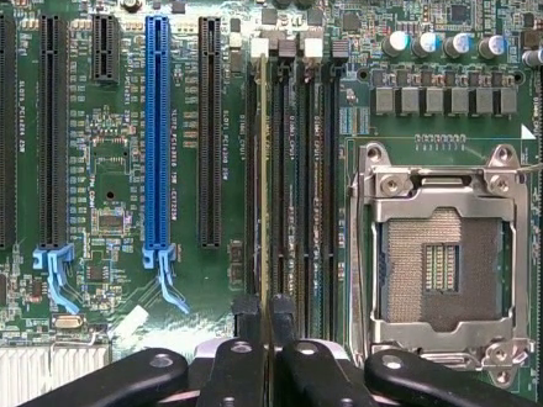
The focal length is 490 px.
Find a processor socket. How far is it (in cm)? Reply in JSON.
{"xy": [438, 233], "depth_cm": 19.9}
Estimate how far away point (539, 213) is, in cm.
20.5
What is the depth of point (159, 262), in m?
0.186
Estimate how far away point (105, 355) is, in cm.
19.2
